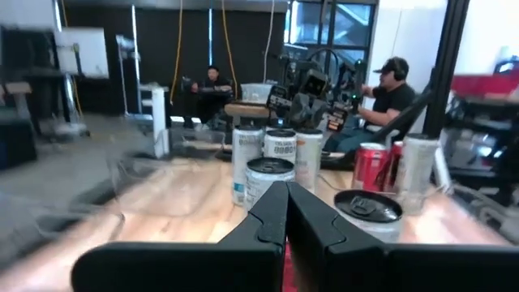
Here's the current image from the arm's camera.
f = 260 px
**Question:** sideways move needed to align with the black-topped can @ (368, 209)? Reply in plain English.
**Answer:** The lateral move that lines the hand up with the black-topped can @ (368, 209) is 7.5 centimetres to the right.

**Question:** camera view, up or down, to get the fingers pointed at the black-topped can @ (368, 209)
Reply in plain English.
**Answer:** To point straight at the black-topped can @ (368, 209), the robot's hand shifts in its camera picture down.

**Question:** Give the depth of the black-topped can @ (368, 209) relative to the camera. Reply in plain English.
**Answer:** The z-distance from the camera to the black-topped can @ (368, 209) is 21.0 centimetres.

